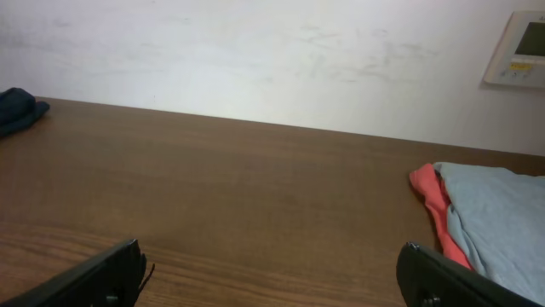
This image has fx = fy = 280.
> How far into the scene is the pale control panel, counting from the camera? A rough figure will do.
483 millimetres.
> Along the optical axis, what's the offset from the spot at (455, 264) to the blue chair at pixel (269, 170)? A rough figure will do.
No blue chair visible.
